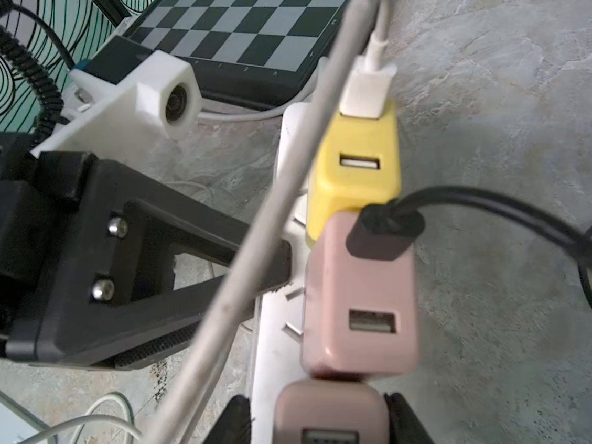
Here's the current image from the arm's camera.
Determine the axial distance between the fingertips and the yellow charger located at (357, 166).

The yellow charger located at (357, 166) is 3.3 cm ahead.

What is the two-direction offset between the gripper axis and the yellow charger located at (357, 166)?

The alignment correction needed for the yellow charger located at (357, 166) in the gripper's own frame is 1.3 cm right and 5.4 cm up.

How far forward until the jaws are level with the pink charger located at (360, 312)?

Roughly 0.6 cm ahead of the tips.

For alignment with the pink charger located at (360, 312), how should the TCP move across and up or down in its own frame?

Aligning the claw with the pink charger located at (360, 312) in gripper coordinates takes 1.2 cm right and 2.8 cm up.

